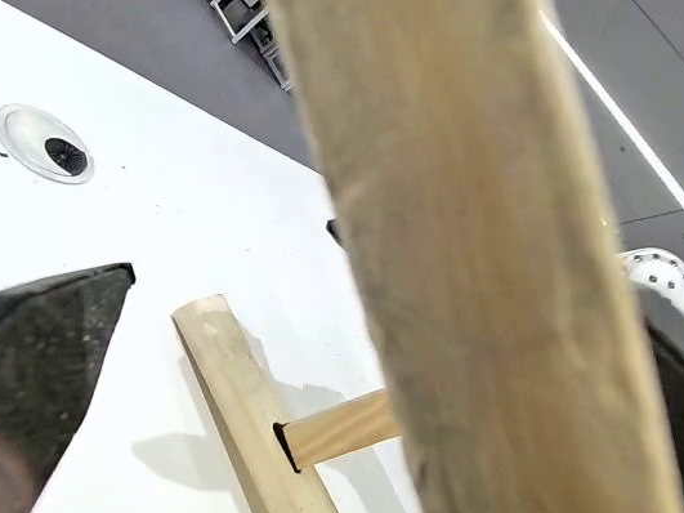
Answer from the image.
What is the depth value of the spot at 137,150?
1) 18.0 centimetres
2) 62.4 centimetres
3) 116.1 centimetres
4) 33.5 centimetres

4

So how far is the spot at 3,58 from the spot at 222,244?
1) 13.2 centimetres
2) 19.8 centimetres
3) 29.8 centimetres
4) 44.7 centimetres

2

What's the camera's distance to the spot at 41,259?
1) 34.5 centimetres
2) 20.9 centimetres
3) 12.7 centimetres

2

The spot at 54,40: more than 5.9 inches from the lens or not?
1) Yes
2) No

1

